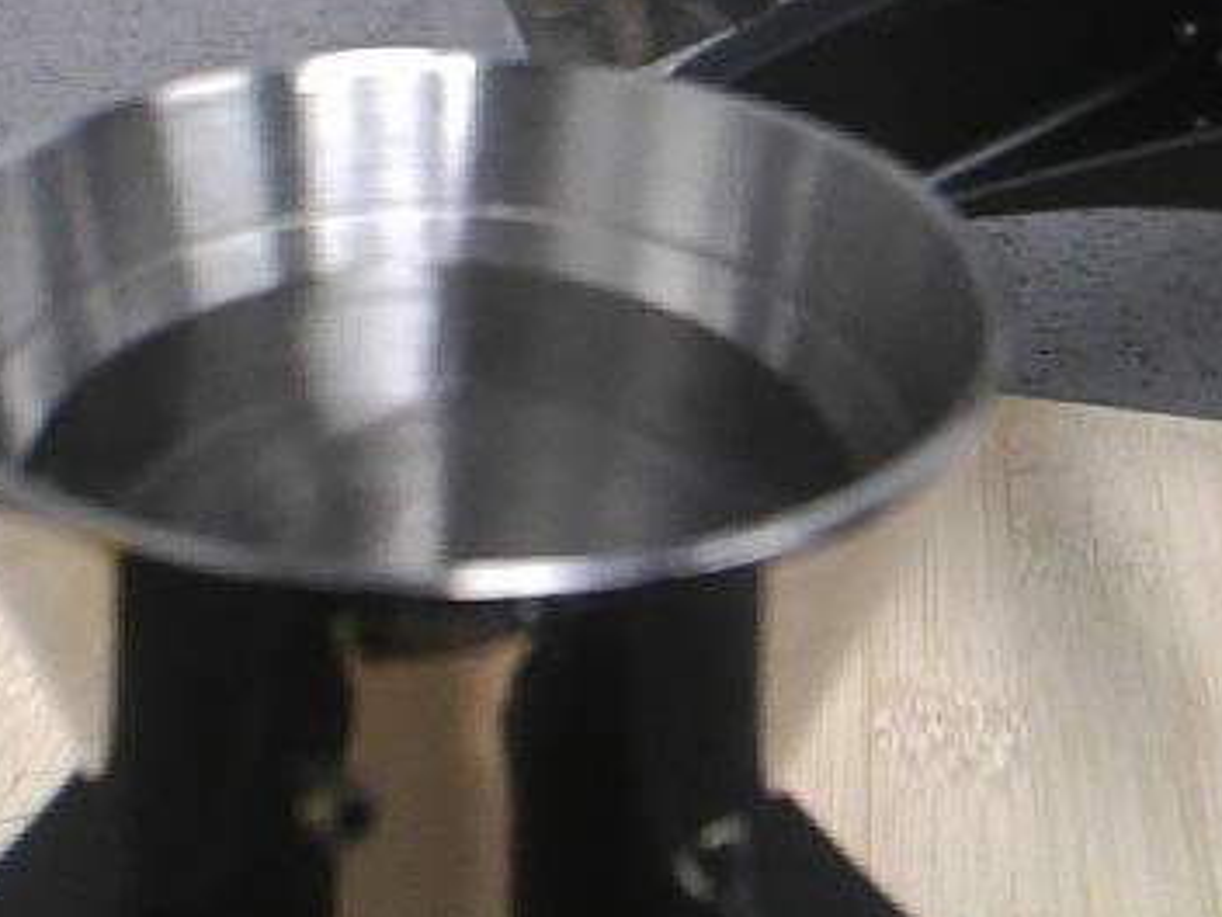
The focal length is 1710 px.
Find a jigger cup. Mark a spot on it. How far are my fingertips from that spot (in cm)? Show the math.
Where the fingertips would meet: pixel (416, 761), depth: about 11.6 cm
Jigger cup: pixel (439, 439), depth: about 10.1 cm
Ahead = object depth - fingertip depth = 10.1 - 11.6 = -1.5 cm
Right of the fingertips: about 0.1 cm
Down from the fingertips: about -2.3 cm
Straight-line distance = sqrt(ahead^2 + right^2 + down^2) = sqrt((-1.5)^2 + 0.1^2 + (-2.3)^2) = 2.7 cm
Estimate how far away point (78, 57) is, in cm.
47.7
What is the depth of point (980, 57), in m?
0.192
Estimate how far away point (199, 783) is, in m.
0.069
